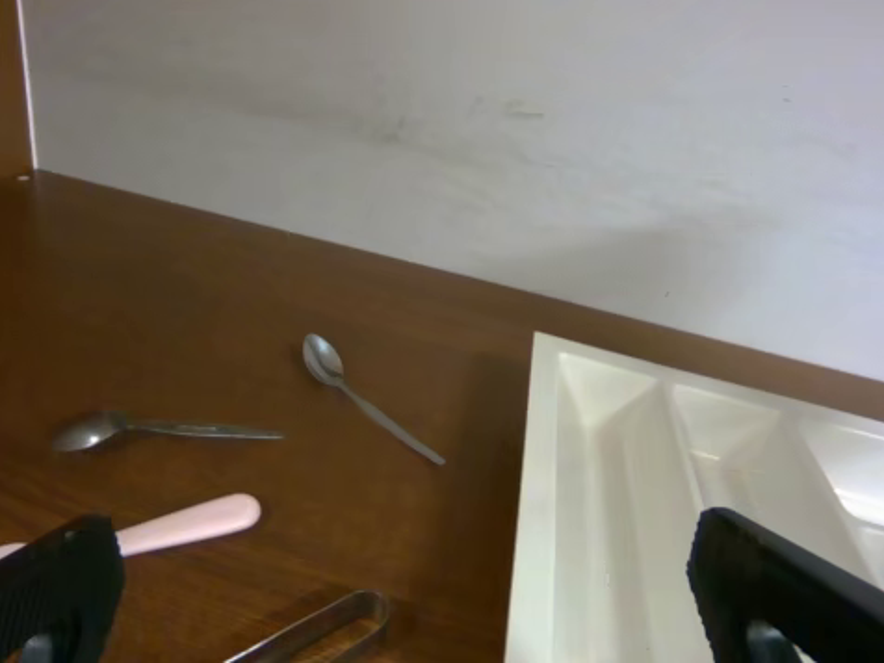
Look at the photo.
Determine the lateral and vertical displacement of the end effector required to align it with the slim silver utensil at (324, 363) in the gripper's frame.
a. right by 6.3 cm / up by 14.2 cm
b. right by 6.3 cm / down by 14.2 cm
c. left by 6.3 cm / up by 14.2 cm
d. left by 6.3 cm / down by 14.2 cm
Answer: d. left by 6.3 cm / down by 14.2 cm
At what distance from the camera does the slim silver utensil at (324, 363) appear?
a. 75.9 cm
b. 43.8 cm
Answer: b. 43.8 cm
